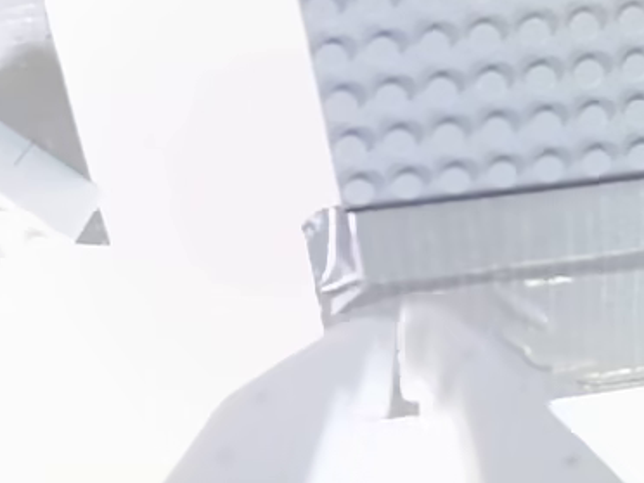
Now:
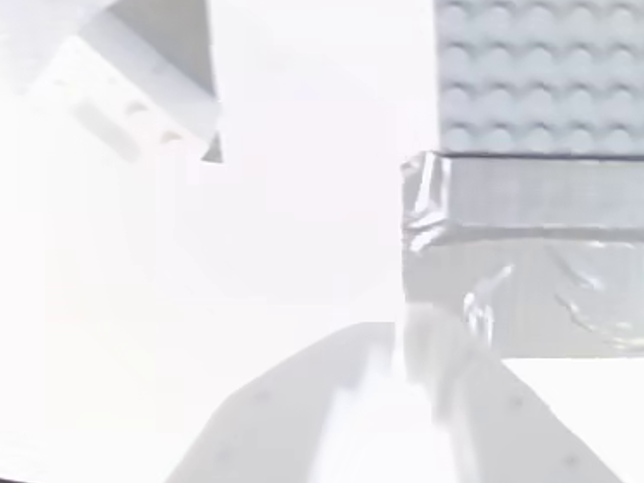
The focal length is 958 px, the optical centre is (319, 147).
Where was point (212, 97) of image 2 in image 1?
[85, 179]
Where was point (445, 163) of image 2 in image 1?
[350, 218]
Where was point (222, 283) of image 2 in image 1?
[141, 366]
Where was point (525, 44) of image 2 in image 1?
[421, 75]
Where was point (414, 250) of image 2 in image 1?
[334, 314]
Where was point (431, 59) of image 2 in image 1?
[318, 107]
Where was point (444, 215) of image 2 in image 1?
[358, 274]
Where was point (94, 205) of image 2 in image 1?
out of view
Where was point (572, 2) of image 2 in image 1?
[469, 19]
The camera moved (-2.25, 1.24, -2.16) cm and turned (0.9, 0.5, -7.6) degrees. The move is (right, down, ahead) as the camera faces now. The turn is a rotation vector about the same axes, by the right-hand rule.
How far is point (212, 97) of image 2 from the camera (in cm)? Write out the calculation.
In image 1: (85, 179)
Lens distortion: too large to triangulate
Estimated depth ≈ 19.1 cm
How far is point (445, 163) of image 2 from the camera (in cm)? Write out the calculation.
In image 1: (350, 218)
Lens distortion: small
With the camera's turn undone = (350, 218) rotated by (-0.9, -0.5, 7.6) degrees = (331, 236)
Parallax in x = 331 − 445 = -114 px
Pixels from centre = 331 − 319 = 12 px
Depth = (focal length × move right − pixels from centre × move ahead) ÷ parallax = (958 × (-2.25) − 12 × (-2.16)) ÷ (-114) = (-2155.5 − (-25.92)) ÷ (-114) = -2129.58 ÷ (-114) = 18.7 cm
